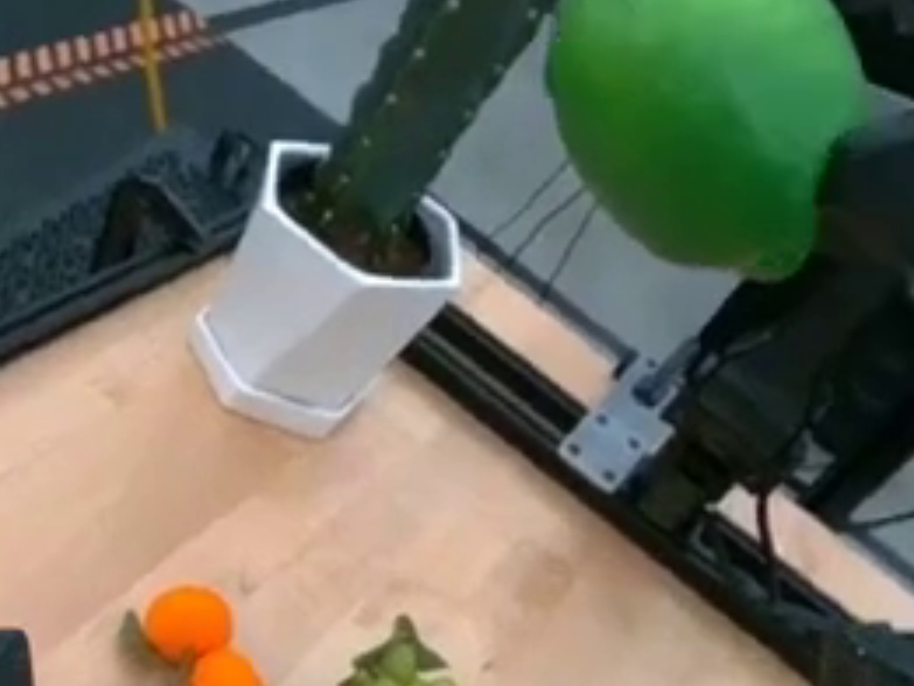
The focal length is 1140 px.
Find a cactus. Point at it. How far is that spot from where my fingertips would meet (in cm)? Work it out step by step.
Where the fingertips would meet: pixel (421, 684), depth ≈ 11.0 cm
Cactus: pixel (485, 1), depth ≈ 55.7 cm
Ahead = object depth − fingertip depth = 55.7 − 11.0 = 44.7 cm
Right of the fingertips ≈ 7.3 cm
Down from the fingertips ≈ -25.8 cm
Straight-line distance = √(ahead² + right² + down²) = √(44.7² + 7.3² + (-25.8)²) = 52.1 cm
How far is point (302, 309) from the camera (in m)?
0.674
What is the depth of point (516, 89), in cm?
354.9
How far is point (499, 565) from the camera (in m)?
0.744
